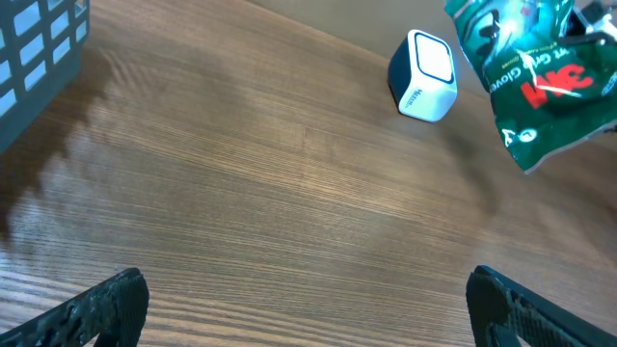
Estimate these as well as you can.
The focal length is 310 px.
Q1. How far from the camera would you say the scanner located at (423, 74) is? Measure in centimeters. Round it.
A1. 46

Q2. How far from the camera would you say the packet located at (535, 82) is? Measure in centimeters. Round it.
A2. 32

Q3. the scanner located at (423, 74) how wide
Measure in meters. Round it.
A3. 0.10

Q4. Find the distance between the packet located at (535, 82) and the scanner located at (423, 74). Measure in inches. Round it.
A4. 6

